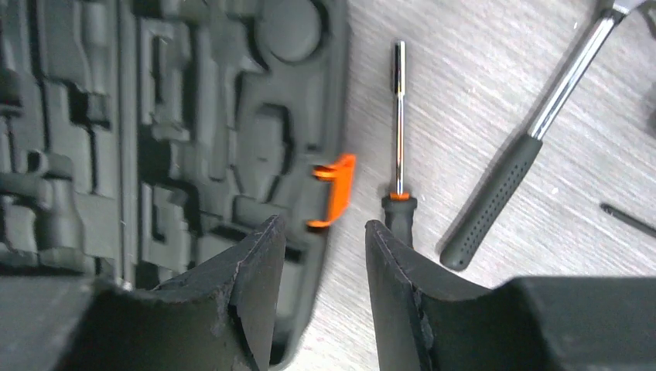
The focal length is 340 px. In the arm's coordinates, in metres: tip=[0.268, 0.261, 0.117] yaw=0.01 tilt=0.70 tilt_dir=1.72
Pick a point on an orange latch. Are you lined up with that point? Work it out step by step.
Orange latch: at (336, 173)
Where the gripper would land, going straight down: (338, 190)
Gap right in the picture ≈ -0.002 m
Gap up in the picture ≈ 0.011 m
Picture right, in the arm's axes = (cos(yaw), sin(yaw)) = (cos(0.01), sin(0.01)) = (1.000, 0.010)
Picture up, in the arm's axes = (-sin(yaw), cos(yaw)) = (-0.010, 1.000)
Move = gap right · picture right + gap up · picture up = -0.002 · (1.000, 0.010) + 0.011 · (-0.010, 1.000) = (-0.002, 0.011) m
New position = tip + move = (0.268, 0.261) + (-0.002, 0.011) = (0.266, 0.272) m
Distance to move = √((-0.002)² + 0.011²) = 0.011 m
Lined up (within 0.02 m)? 0.011 < 0.02, so yes
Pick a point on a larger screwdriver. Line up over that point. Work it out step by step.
Larger screwdriver: at (463, 243)
Where the gripper would land, going straight down: (338, 190)
Gap right in the picture ≈ 0.089 m
Gap up in the picture ≈ -0.039 m
Picture right, in the arm's axes = (cos(yaw), sin(yaw)) = (cos(0.01), sin(0.01)) = (1.000, 0.010)
Picture up, in the arm's axes = (-sin(yaw), cos(yaw)) = (-0.010, 1.000)
Move = gap right · picture right + gap up · picture up = 0.089 · (1.000, 0.010) + (-0.039) · (-0.010, 1.000) = (0.089, -0.038) m
New position = tip + move = (0.268, 0.261) + (0.089, -0.038) = (0.357, 0.223) m
Distance to move = √(0.089² + (-0.038)²) = 0.097 m
Lined up before moving (within 0.02 m)? 0.097 ≥ 0.02, so no
